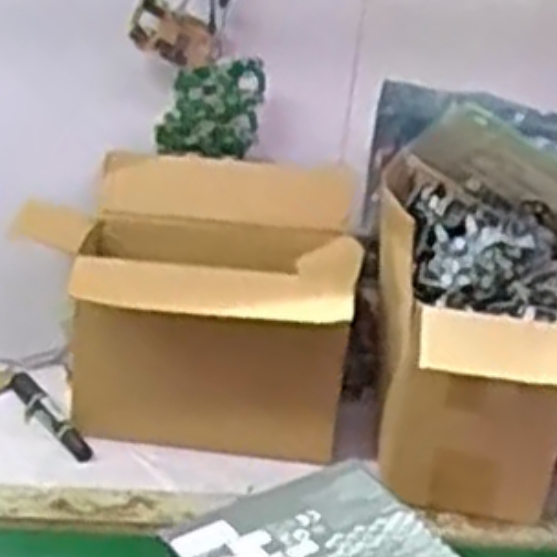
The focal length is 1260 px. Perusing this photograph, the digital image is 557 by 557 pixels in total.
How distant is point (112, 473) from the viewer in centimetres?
104.8

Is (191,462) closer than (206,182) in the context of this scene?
Yes

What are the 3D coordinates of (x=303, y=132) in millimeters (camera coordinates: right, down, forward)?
(21, -132, 1178)

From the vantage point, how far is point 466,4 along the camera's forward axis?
1.15 m

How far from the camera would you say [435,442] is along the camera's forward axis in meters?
1.00

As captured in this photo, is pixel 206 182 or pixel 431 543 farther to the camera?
pixel 206 182

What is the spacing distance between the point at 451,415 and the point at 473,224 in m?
0.16

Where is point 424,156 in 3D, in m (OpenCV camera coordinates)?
(0.127, -0.106, 1.146)

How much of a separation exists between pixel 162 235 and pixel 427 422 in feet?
1.10

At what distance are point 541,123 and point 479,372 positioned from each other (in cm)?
30.6

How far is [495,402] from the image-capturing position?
98.4 centimetres

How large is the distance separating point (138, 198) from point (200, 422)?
0.724 feet

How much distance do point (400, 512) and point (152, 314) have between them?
0.926 ft

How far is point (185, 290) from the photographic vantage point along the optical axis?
1021 millimetres

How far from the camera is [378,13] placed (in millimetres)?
1149

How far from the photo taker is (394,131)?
1192 mm

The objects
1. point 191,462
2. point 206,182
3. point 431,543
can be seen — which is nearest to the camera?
point 431,543

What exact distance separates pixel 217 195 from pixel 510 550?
16.31 inches

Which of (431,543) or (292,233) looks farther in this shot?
(292,233)

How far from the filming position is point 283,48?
45.34 inches

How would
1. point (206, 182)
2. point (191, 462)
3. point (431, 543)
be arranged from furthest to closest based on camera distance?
point (206, 182) → point (191, 462) → point (431, 543)

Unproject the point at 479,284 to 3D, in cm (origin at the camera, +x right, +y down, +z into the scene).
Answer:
(15.2, 0.6, 98.6)

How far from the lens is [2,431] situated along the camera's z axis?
3.551 ft
